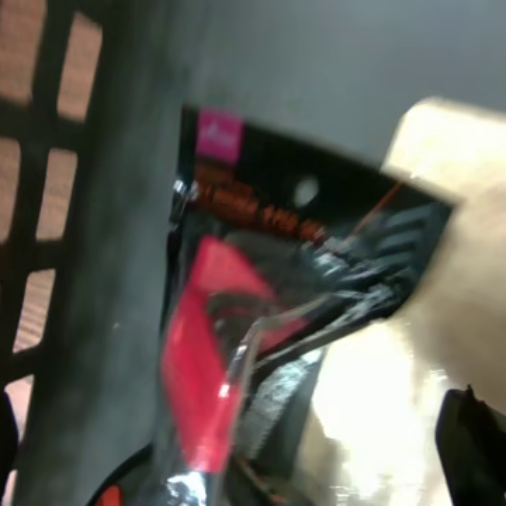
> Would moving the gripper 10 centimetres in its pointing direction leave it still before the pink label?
No
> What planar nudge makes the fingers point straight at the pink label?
Left: 0.2 centimetres, up: 4.7 centimetres
